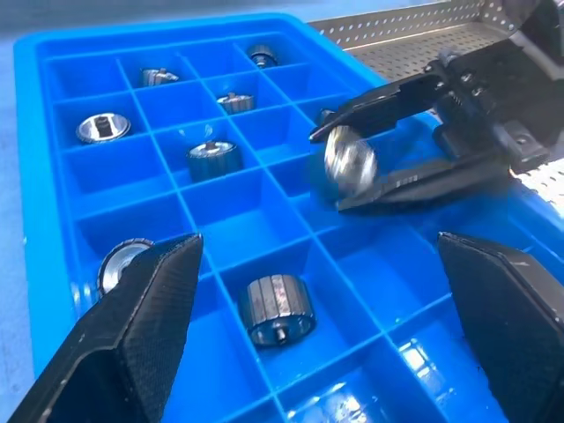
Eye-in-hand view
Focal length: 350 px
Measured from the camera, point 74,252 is 147 millimeters away.
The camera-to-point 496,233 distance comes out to 196 millimeters.
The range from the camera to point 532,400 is 65 millimeters.
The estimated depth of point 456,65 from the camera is 180 millimeters.
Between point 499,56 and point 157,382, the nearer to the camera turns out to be point 157,382.
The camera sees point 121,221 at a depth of 185 millimeters.
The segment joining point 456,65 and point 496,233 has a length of 96 millimeters.
